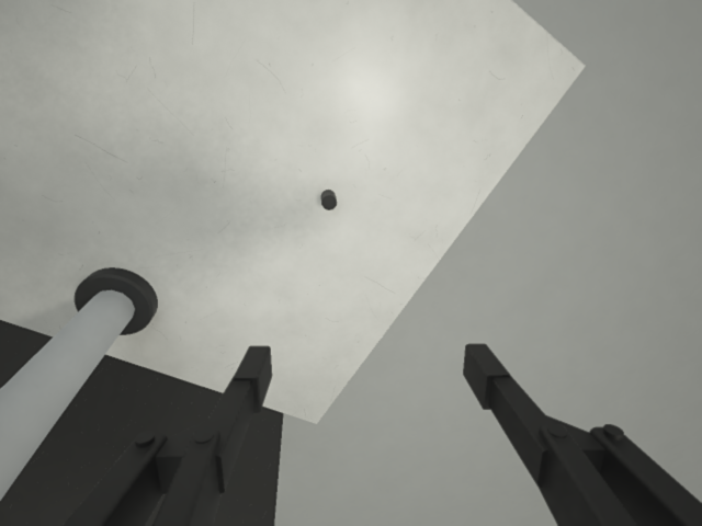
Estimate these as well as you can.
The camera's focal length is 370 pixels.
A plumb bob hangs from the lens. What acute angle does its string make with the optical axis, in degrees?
27 deg
